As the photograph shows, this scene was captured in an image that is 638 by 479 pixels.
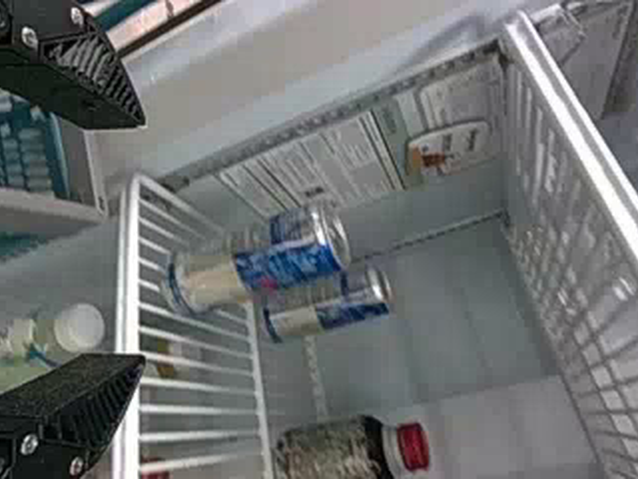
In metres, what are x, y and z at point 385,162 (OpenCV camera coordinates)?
(0.061, -0.070, 0.399)

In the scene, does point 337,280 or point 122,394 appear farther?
point 337,280

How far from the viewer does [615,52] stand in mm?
326

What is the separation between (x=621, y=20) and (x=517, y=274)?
0.992 feet

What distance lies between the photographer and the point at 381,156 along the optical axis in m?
0.389

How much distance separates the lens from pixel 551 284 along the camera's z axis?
0.421m

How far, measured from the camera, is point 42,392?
0.122 meters

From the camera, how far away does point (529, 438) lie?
1.497 feet

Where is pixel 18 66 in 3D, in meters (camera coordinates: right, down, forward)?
(-0.084, -0.048, 0.116)

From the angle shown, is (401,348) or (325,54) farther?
(401,348)

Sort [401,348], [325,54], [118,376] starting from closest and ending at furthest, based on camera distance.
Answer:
1. [118,376]
2. [325,54]
3. [401,348]

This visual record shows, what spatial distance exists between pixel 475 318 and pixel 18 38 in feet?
1.719

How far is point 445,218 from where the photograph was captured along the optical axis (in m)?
0.519

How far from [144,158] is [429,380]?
15.96 inches

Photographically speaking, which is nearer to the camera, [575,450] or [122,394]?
[122,394]

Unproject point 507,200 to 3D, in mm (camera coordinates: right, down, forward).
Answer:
(207, -43, 484)

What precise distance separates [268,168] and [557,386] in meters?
0.374

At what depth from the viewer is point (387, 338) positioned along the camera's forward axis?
0.562 metres

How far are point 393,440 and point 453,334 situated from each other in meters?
0.209

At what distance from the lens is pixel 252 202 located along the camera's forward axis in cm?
42.0

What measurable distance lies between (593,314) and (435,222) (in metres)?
0.228

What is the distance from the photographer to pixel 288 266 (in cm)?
29.0

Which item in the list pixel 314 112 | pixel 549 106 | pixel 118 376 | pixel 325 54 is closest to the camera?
pixel 118 376
